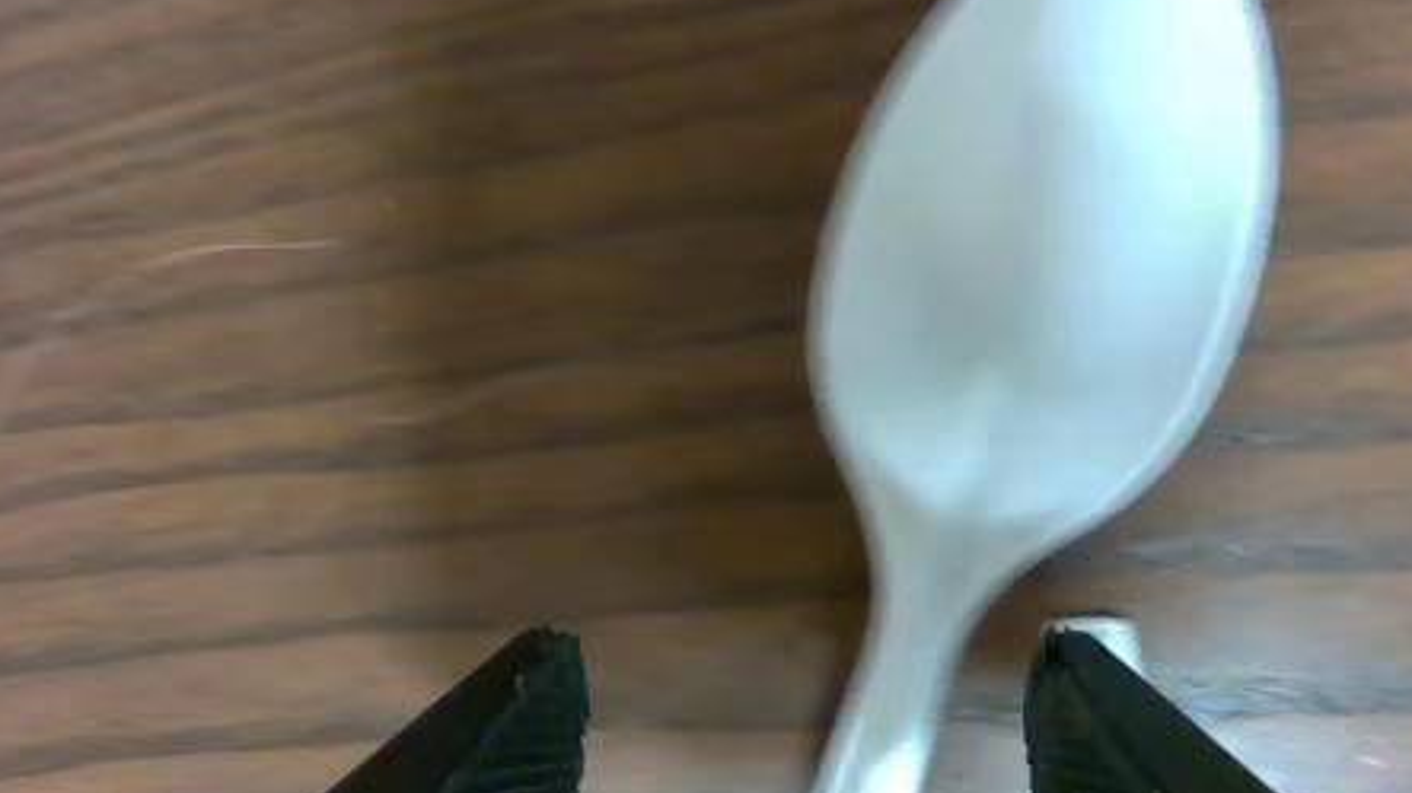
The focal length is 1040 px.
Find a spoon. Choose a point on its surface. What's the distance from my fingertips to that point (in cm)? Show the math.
Where the fingertips would meet: at (779, 687), depth ≈ 9.5 cm
Spoon: at (1050, 221), depth ≈ 9.9 cm
Ahead = object depth - fingertip depth = 9.9 - 9.5 = 0.4 cm
Right of the fingertips ≈ 2.6 cm
Down from the fingertips ≈ -4.3 cm
Straight-line distance = sqrt(ahead^2 + right^2 + down^2) = sqrt(0.4^2 + 2.6^2 + (-4.3)^2) = 5.0 cm
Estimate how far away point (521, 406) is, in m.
0.112
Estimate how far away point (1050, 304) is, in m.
0.100
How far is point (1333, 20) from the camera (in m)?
0.100
